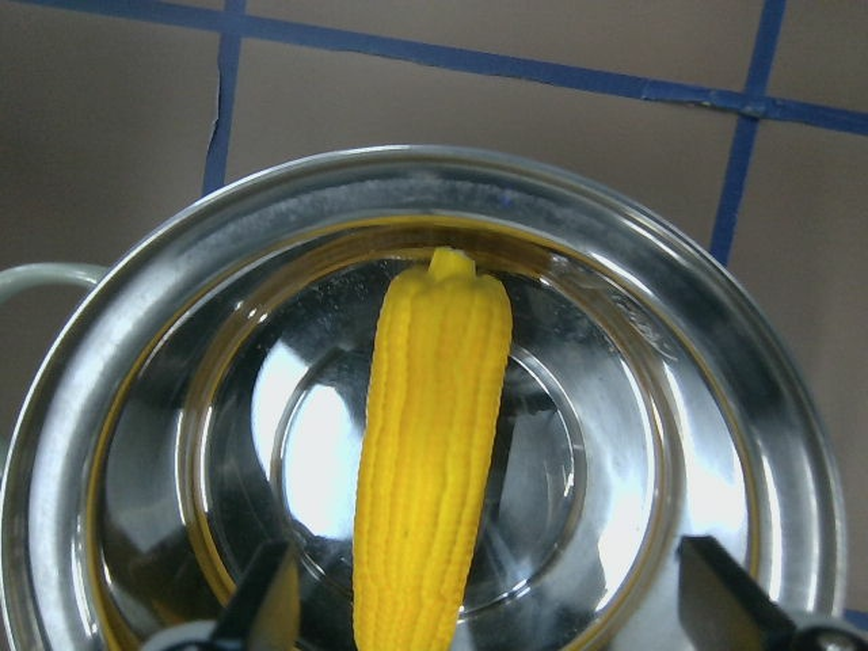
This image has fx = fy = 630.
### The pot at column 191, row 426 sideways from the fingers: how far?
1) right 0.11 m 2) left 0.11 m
2

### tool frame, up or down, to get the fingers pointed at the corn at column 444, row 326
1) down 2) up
2

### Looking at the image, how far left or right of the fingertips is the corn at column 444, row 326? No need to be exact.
left 0.01 m

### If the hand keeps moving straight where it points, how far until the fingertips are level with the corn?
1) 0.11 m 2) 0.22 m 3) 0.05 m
3

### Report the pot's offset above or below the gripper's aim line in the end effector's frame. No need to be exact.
up 0.01 m

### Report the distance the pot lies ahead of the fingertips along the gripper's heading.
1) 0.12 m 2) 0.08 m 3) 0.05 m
2

